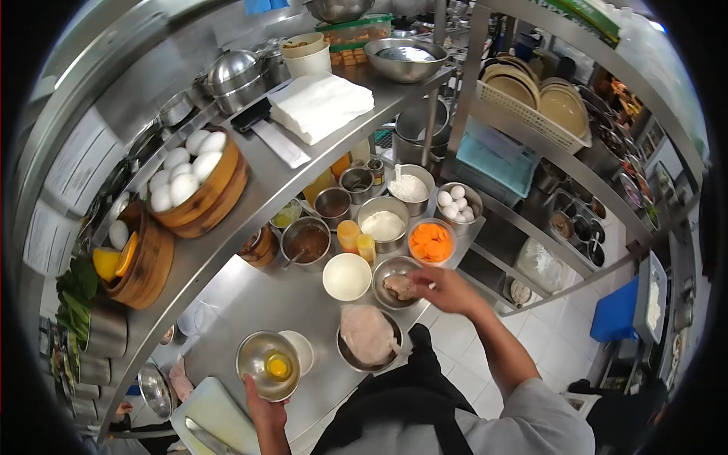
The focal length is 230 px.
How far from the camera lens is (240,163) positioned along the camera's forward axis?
0.287m

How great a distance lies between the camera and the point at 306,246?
726 millimetres

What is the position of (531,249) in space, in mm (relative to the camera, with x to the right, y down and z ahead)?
(811, 128, 896)

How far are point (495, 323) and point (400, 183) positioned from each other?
54.0cm

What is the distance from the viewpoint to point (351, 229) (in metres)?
0.614

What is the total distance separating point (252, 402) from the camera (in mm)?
308

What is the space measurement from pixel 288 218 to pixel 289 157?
47.1 cm

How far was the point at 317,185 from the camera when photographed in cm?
74.9

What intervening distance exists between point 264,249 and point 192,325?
1.403ft

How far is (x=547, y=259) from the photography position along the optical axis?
2.918 ft

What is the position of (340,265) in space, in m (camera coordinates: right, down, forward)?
(-0.063, 0.124, 0.659)

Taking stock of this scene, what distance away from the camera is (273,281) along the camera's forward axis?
0.717 metres

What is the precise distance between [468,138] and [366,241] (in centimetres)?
54.9

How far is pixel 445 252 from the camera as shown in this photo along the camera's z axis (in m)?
0.659

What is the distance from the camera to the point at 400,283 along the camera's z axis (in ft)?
2.162

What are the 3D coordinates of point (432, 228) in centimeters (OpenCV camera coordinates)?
(21.1, 1.8, 68.3)
